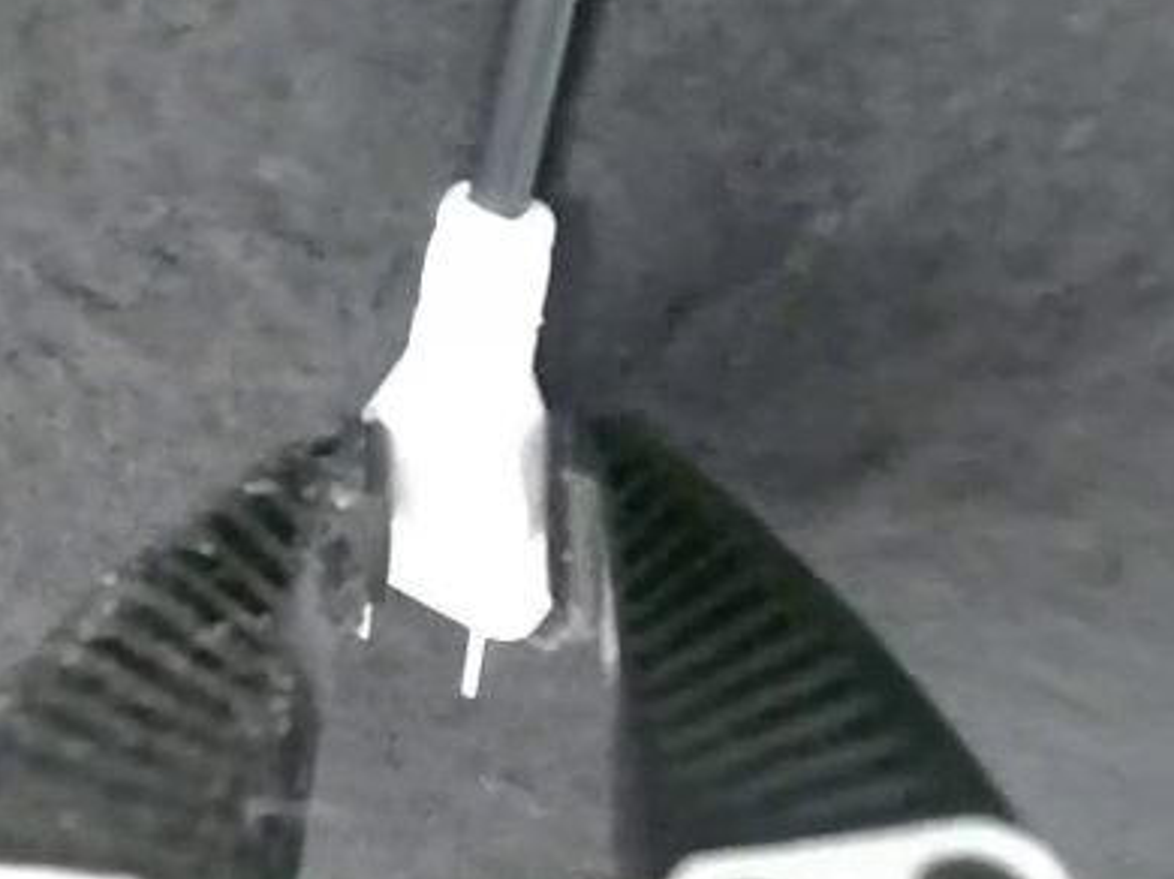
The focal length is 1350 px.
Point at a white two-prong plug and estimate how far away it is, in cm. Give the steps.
Position in the image: (459, 407)
Edge pixels: (386, 440), (546, 441)
Apparent size = sqrt((546 - 386)^2 + (441 - 440)^2) = 160 px
Physical size: about 1.5 cm
Distance from the camera = focal length * physical size / apparent size = 1350 * 1.5 / 160 = 12.7 cm
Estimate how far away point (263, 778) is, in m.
0.091
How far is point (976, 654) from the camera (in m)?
0.147
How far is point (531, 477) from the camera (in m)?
0.131
